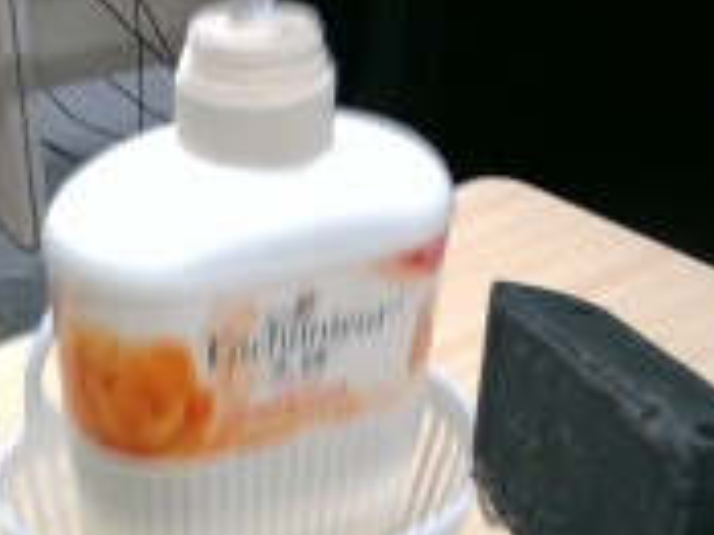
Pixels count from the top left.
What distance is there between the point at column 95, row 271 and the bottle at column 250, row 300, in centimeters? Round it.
3 cm

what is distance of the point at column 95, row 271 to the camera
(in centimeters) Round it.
18 cm

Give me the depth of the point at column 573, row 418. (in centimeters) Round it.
9 cm

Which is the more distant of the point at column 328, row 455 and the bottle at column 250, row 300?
the point at column 328, row 455

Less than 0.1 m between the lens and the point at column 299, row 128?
no

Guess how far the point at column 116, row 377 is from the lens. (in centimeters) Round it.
19 cm

